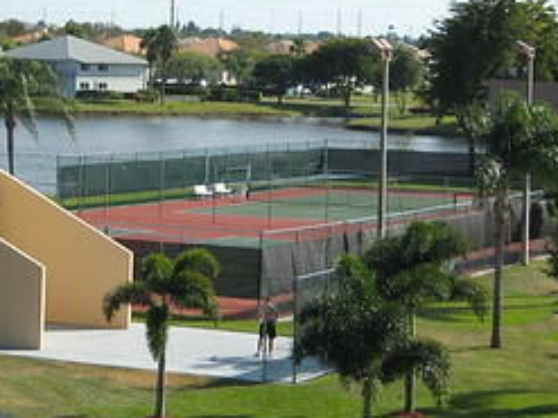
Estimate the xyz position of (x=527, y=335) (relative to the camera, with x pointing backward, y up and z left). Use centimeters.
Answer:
(-5016, -351, -686)

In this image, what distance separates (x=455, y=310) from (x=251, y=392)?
15699 mm

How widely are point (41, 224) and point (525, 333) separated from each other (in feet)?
46.0

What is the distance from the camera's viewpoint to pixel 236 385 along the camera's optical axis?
131 feet

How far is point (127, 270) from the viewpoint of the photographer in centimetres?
4528

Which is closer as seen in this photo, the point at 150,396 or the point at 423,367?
the point at 423,367

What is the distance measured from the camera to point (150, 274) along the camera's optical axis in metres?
35.7

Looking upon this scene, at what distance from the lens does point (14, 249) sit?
42351 millimetres

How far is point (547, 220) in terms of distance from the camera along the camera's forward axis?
72223mm

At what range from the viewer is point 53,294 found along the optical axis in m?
46.3

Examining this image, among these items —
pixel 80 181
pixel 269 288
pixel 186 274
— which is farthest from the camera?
pixel 80 181

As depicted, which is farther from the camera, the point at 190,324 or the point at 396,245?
the point at 190,324

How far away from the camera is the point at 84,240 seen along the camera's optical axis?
45661mm

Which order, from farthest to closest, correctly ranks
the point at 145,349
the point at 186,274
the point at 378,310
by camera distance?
the point at 145,349, the point at 186,274, the point at 378,310

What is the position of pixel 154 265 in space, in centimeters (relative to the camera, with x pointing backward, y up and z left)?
(-3565, -112, 247)

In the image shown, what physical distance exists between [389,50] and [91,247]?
1151cm

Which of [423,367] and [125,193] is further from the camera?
[125,193]

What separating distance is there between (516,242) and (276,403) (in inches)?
1362

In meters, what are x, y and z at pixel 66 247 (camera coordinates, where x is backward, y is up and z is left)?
(-45.96, -0.98, 5.47)

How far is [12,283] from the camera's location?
42.5 m

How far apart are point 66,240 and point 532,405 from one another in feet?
43.0

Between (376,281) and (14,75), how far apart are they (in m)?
44.8

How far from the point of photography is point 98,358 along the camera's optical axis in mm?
41723
